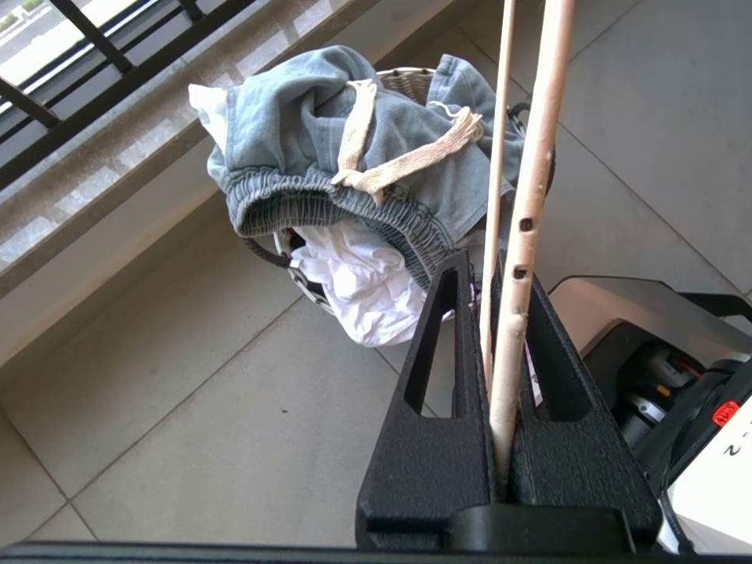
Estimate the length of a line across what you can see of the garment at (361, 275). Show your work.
Physical size ≈ 11.0 cm
Edge pixels: (329, 302), (394, 249)
Size in pixels = √((394 − 329)² + (302 − 249)²) = 84 px
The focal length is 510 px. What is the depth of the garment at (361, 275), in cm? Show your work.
Depth = focal length × physical size ÷ size in pixels = 510 × 11.0 ÷ 84 = 66.8 cm
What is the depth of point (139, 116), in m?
0.788
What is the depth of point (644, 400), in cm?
77.4
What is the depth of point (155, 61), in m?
0.750
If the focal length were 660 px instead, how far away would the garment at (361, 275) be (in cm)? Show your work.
Depth = focal length × physical size ÷ size in pixels = 660 × 11.0 ÷ 84 = 86.4 cm
